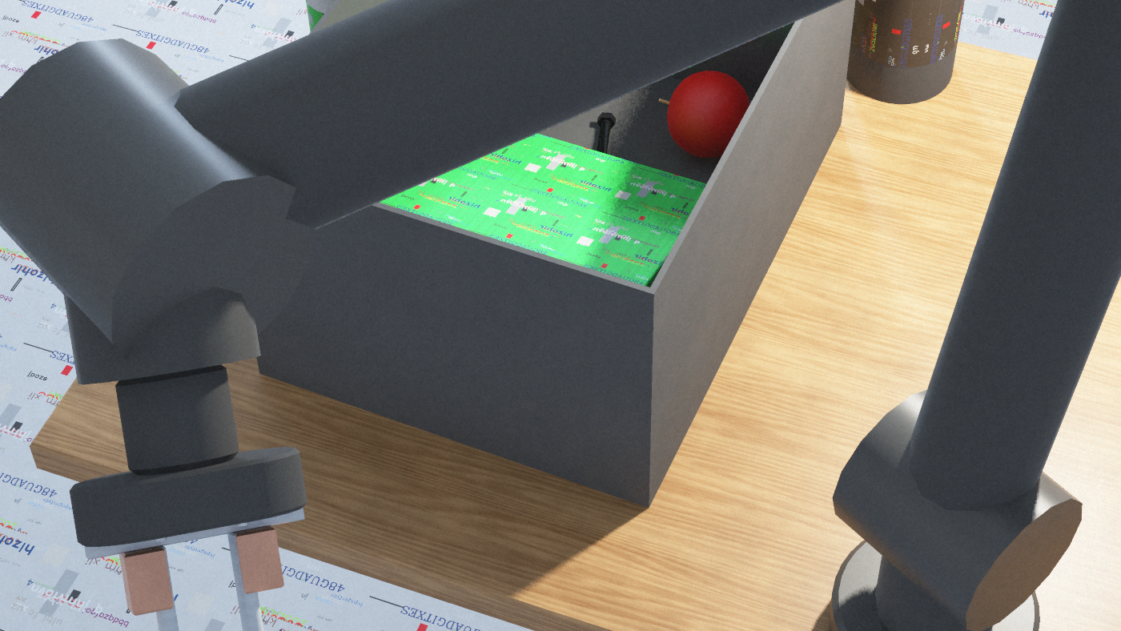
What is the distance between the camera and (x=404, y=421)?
148.8cm

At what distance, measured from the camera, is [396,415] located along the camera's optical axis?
148.7 centimetres

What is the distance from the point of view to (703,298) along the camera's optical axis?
1.401m

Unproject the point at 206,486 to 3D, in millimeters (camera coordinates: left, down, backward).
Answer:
(145, 70, -874)

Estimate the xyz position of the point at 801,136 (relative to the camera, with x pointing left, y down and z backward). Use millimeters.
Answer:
(-174, -129, -1541)

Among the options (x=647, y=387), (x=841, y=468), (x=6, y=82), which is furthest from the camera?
(x=6, y=82)

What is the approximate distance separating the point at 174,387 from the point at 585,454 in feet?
1.896

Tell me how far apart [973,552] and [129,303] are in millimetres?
561

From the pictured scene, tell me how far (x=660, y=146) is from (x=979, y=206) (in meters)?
0.249

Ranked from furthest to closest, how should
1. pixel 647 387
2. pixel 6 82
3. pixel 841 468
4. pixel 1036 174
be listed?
pixel 6 82 → pixel 841 468 → pixel 647 387 → pixel 1036 174

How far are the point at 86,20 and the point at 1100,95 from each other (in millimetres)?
1989

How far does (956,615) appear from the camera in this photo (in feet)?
4.053

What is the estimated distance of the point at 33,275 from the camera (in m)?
2.492

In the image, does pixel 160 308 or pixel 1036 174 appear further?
pixel 1036 174

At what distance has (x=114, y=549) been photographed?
2.914ft

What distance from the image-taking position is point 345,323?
1.430 m

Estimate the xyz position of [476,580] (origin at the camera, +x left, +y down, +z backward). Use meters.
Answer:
(0.056, 0.175, -1.404)

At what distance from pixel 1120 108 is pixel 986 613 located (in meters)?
0.356

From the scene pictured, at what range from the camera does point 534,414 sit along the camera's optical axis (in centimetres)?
141.5

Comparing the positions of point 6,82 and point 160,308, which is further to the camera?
point 6,82

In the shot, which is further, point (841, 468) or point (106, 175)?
point (841, 468)

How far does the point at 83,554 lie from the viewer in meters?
2.236

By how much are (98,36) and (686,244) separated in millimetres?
1631
